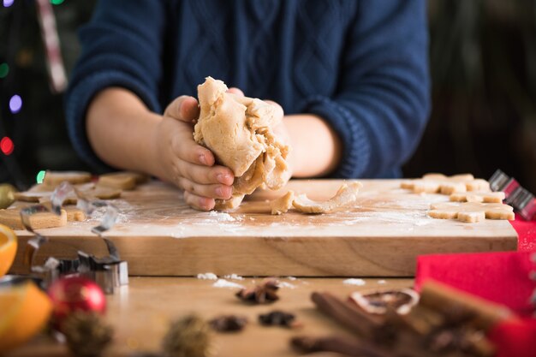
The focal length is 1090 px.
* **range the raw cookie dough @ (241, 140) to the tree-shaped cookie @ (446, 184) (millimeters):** 296
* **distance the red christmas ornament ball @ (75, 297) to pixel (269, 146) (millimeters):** 326
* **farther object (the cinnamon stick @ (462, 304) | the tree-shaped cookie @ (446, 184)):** tree-shaped cookie
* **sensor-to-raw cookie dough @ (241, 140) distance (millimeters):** 1057
